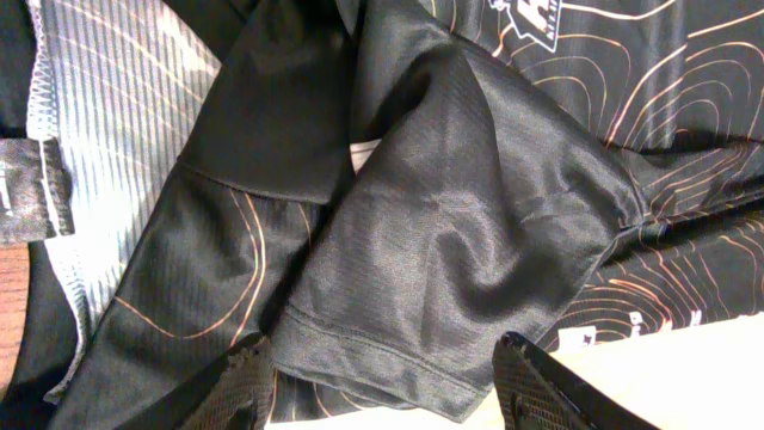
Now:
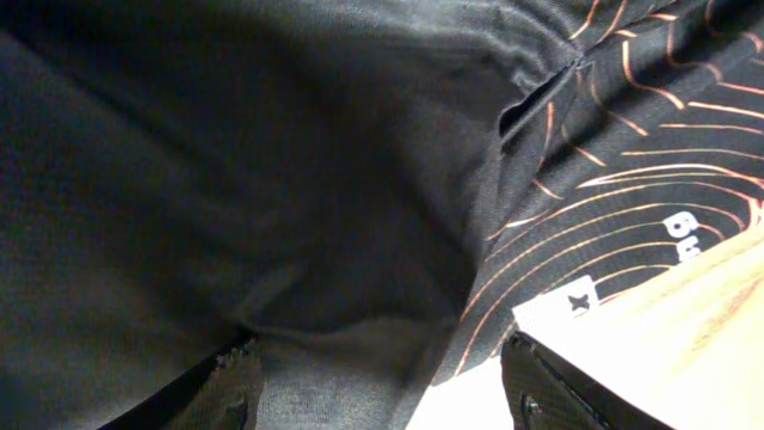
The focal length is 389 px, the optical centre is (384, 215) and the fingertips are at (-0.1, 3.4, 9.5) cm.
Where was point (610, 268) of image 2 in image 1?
[603, 326]
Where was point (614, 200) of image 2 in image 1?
[615, 293]
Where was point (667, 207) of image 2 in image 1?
[633, 307]
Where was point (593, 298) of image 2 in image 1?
[593, 339]
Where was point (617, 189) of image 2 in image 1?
[618, 288]
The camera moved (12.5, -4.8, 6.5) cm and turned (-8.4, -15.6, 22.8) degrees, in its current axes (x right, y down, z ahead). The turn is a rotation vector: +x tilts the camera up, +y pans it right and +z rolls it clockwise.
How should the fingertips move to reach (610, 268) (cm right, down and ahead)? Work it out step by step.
Match in image 1: (603, 326)
Lens distortion: small
Corrected for the turn = (603, 326) rotated by (8.4, 15.6, -22.8) degrees = (788, 150)
Parallax in x = 788 − 610 = 178 px
Pixels from centre = 788 − 384 = 404 px
Depth = (focal length × move right − pixels from centre × move ahead) / parallax = (389 × 12.5 − 404 × 6.5) / 178 = (4862.5 − 2626) / 178 = 2236.5 / 178 = 12.6 cm
Right of the camera = (x − centre x) × depth / focal length = (610 − 384) × 12.6 / 389 = 7.3 cm
Down from the camera = (y − centre y) × depth / focal length = (268 − 215) × 12.6 / 389 = 1.7 cm
Offset = (right, down, depth) − fingertips = (7.3, 1.7, 12.6) − (-0.1, 3.4, 9.5) = (7.4, -1.7, 3.1) cm
Between the fingers? no
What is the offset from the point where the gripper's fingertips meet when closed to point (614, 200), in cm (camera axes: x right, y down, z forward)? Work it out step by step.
Match in image 1: (615, 293)
Lens distortion: small
Corrected for the turn = (615, 293) rotated by (8.4, 15.6, -22.8) degrees = (793, 105)
Parallax in x = 793 − 614 = 179 px
Pixels from centre = 793 − 384 = 409 px
Depth = (focal length × move right − pixels from centre × move ahead) / parallax = (389 × 12.5 − 409 × 6.5) / 179 = (4862.5 − 2658.5) / 179 = 2204 / 179 = 12.3 cm
Right of the camera = (x − centre x) × depth / focal length = (614 − 384) × 12.3 / 389 = 7.3 cm
Down from the camera = (y − centre y) × depth / focal length = (200 − 215) × 12.3 / 389 = -0.5 cm
Offset = (right, down, depth) − fingertips = (7.3, -0.5, 12.3) − (-0.1, 3.4, 9.5) = (7.4, -3.9, 2.8) cm
Between the fingers? no
